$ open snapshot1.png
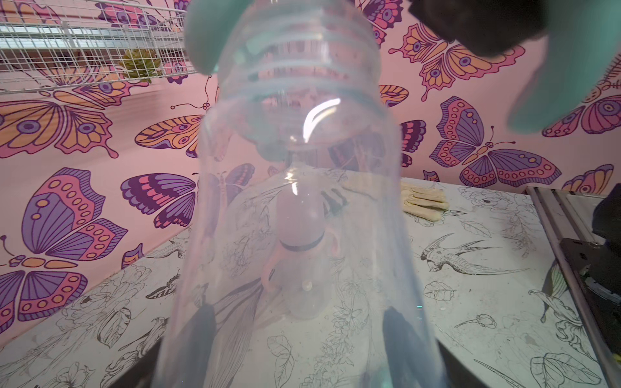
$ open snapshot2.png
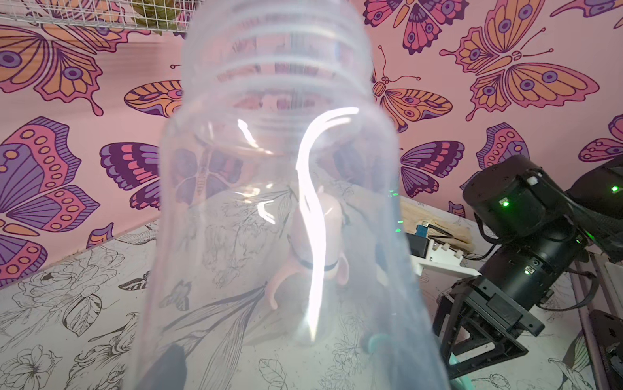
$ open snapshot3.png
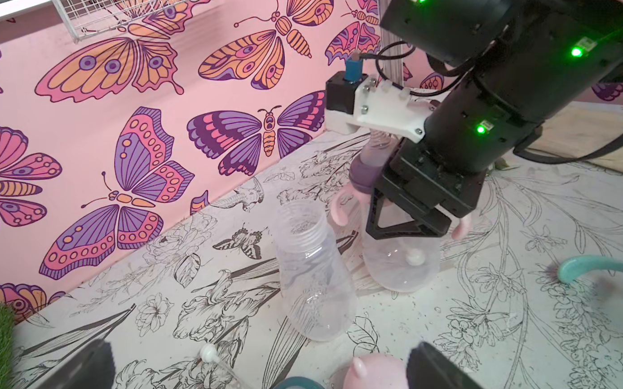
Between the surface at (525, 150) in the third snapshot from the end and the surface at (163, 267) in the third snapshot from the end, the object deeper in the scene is the surface at (525, 150) in the third snapshot from the end.
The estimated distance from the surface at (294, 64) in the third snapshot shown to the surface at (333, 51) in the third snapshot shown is 12 cm.
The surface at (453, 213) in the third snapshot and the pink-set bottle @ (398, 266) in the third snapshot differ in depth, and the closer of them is the surface at (453, 213) in the third snapshot.
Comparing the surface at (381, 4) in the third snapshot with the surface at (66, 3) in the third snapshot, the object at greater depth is the surface at (381, 4) in the third snapshot.
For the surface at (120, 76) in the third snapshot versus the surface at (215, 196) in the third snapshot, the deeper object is the surface at (215, 196) in the third snapshot.
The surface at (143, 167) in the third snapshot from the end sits 49 cm from the camera.
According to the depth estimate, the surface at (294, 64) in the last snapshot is 67 cm from the camera.
